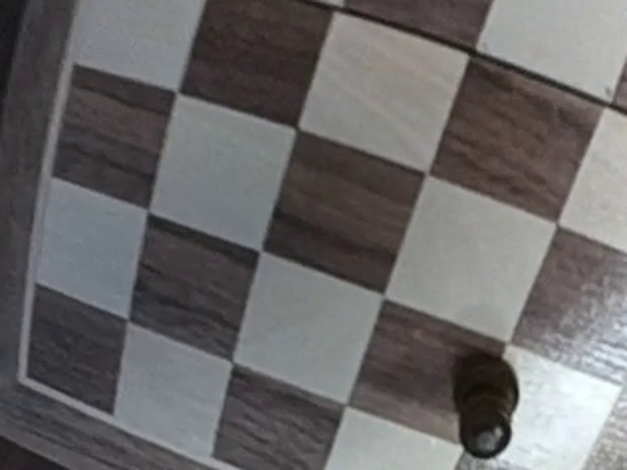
**Straight-line distance, the surface at (167, 304) to the surface at (614, 280) in cm? Return JSON.**
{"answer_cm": 10.8}

**Which of the surface at (290, 427) and the surface at (614, 280) is the camera farther from? Return JSON.**
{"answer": "surface at (290, 427)"}

**What's the distance to the surface at (167, 304) from the camera position in cm? Return JSON.**
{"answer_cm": 16.6}

**Are the camera and the surface at (356, 274) separated by more than 6 cm? Return JSON.**
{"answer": true}

